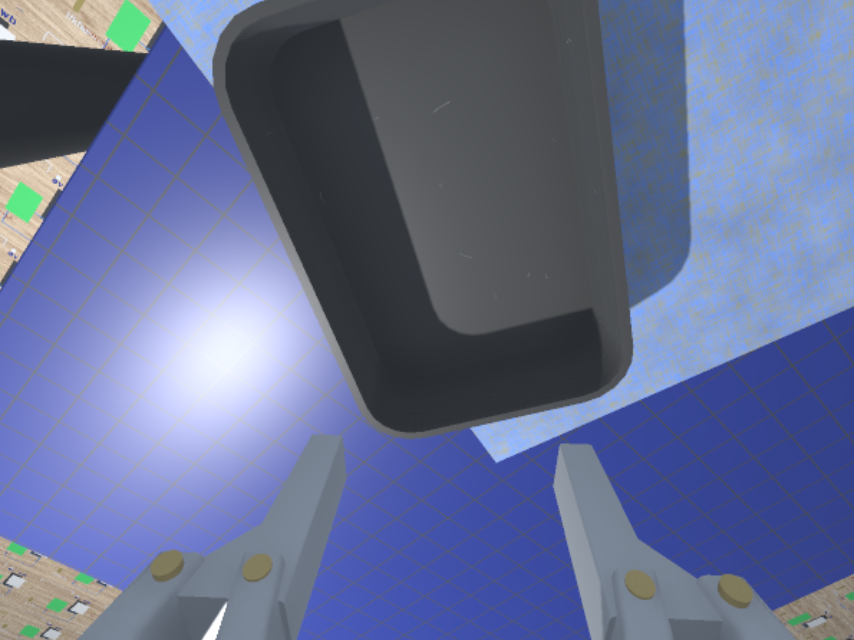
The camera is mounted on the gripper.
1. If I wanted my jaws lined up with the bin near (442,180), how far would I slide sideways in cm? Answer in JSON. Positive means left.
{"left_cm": 0.9}
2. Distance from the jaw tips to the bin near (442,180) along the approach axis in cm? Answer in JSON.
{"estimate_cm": 19.0}
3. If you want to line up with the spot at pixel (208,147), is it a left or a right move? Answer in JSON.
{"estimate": "left"}
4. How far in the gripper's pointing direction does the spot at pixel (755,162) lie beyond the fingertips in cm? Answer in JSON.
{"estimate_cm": 20.2}
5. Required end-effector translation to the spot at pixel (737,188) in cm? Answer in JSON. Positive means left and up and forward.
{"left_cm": -17.4, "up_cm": 3.2, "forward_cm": 20.3}
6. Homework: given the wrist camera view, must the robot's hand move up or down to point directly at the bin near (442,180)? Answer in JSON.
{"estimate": "up"}
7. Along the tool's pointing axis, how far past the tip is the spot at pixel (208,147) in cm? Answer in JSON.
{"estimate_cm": 18.7}
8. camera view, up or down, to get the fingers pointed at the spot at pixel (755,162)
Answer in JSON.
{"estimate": "up"}
